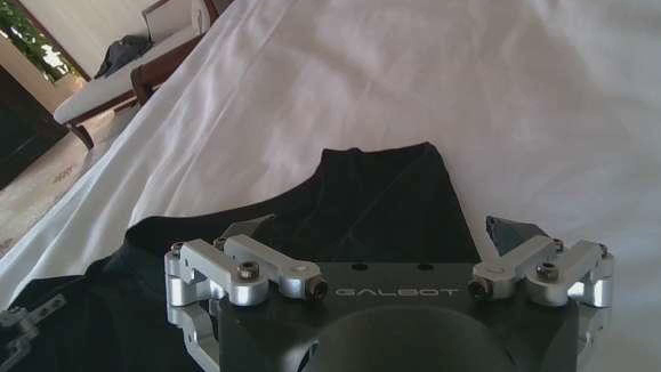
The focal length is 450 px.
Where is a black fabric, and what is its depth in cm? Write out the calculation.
Pixel: (130, 47)
Endpoints: (100, 65), (145, 38)
Size in the image = √((145 - 100)² + (65 - 38)²) = 52 px
Physical size ≈ 42.9 cm
Depth = focal length · physical size / size in the image = 450 · 42.9 / 52 = 371.2 cm
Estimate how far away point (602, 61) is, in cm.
30.7
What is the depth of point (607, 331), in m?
0.183
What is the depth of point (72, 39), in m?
3.836
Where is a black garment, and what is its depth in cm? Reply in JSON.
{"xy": [384, 204], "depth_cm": 27.4}
